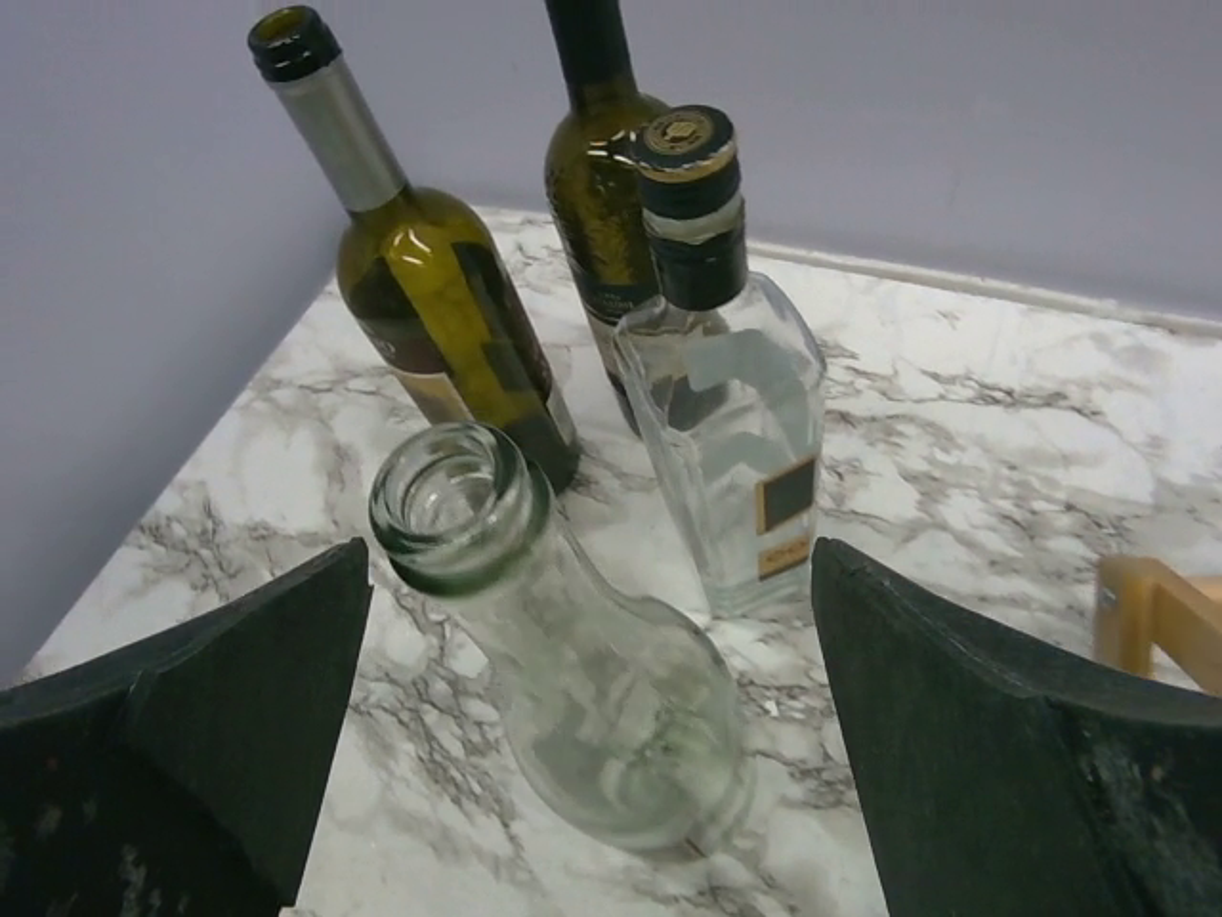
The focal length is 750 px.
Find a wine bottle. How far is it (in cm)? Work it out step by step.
Position in the image: (426, 287)
Opposite edges: (340, 288), (479, 219)
Apparent size = √((479 - 340)² + (288 - 219)²) = 155 px
Physical size ≈ 6.9 cm
Depth = focal length · physical size / apparent size = 750 · 6.9 / 155 = 33.4 cm
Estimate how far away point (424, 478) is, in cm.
13.2
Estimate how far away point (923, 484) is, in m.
0.433
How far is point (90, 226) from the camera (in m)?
0.504
